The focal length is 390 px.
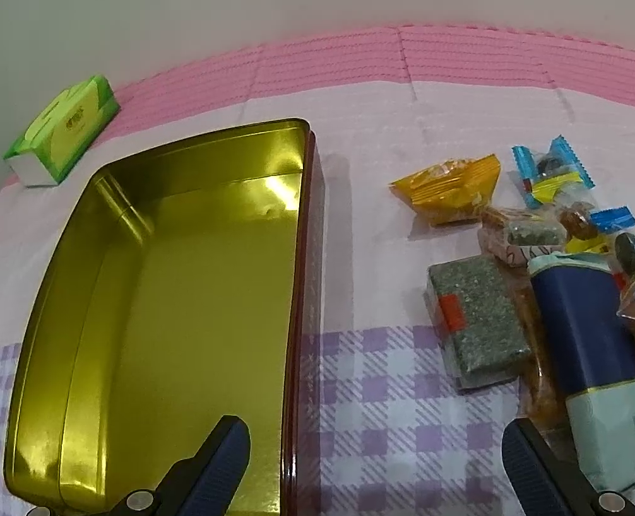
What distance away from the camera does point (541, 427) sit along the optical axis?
0.14 m

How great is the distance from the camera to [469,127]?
0.918 ft

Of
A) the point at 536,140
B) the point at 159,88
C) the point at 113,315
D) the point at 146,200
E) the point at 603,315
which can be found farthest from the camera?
the point at 159,88

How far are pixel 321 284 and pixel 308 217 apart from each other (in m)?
0.05

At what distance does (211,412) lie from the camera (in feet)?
0.62

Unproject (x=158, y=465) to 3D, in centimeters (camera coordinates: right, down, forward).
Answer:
(-9.0, 10.7, 17.7)

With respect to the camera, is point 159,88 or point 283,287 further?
point 159,88

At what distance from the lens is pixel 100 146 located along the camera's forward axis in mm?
393

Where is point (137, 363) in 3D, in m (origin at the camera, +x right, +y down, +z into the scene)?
(-0.113, 0.060, 0.215)

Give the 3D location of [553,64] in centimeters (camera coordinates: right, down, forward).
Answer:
(24.3, -22.5, 33.1)

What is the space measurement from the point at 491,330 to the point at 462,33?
1.250ft

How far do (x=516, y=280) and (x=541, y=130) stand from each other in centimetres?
16.9

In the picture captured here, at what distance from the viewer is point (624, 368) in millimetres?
127

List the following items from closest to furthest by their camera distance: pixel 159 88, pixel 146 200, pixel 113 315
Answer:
pixel 113 315 → pixel 146 200 → pixel 159 88

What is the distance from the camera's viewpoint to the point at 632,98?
11.36 inches

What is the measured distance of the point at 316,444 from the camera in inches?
6.64

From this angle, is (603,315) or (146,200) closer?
(603,315)

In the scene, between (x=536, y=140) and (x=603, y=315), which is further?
(x=536, y=140)

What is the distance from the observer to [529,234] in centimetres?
16.8

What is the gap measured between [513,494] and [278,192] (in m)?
0.23

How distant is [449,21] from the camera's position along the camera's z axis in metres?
0.39

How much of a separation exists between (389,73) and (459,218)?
0.20 meters

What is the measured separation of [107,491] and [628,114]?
0.52 m
